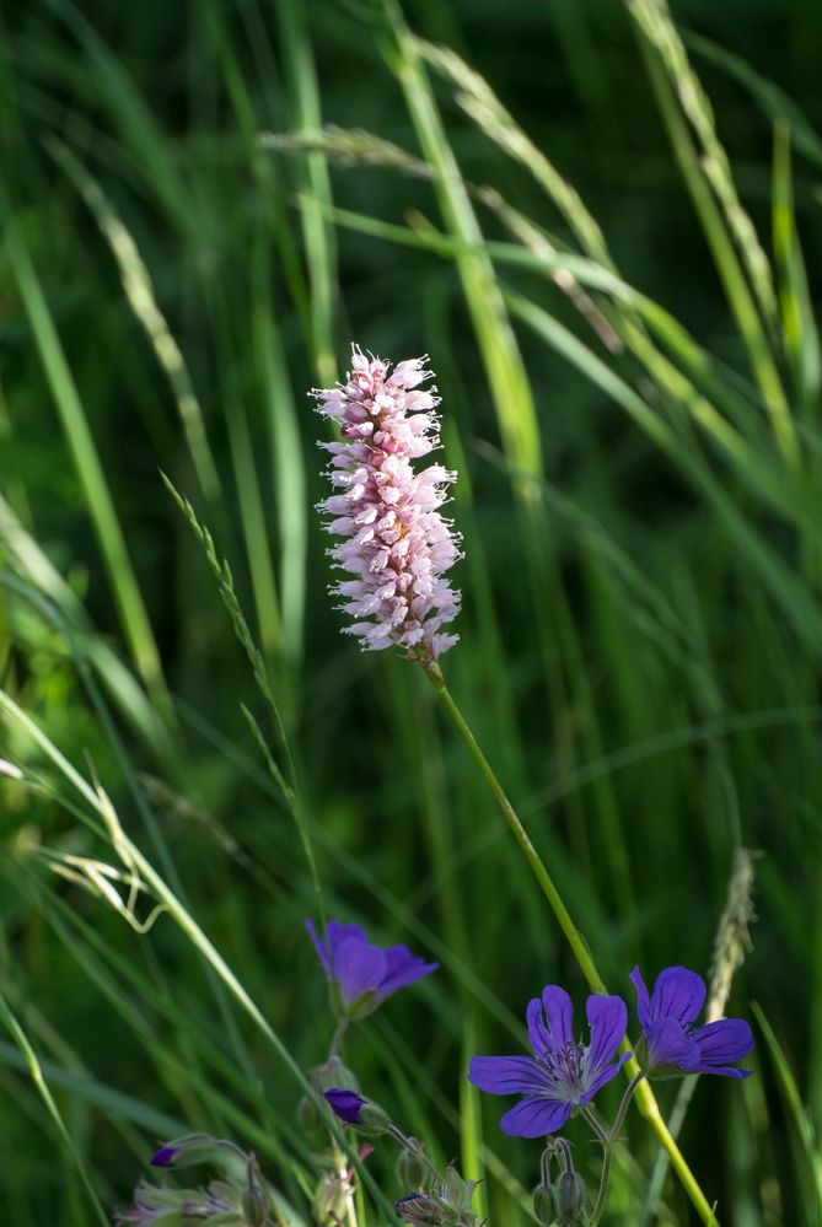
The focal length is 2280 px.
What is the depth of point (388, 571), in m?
0.42
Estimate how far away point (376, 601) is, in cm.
42.0
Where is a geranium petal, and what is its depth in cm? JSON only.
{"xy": [603, 1031], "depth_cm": 43.1}
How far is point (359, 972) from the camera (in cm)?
49.9
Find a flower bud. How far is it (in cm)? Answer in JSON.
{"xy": [188, 1151], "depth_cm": 46.3}
